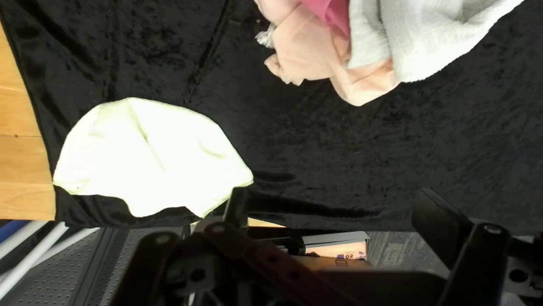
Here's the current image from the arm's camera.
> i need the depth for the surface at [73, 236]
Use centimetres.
117.7 centimetres.
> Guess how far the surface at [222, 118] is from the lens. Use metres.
0.438 metres.
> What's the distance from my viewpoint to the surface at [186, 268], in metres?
0.109 metres.
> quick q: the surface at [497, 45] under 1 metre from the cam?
Yes.
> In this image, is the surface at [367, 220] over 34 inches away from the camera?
No.
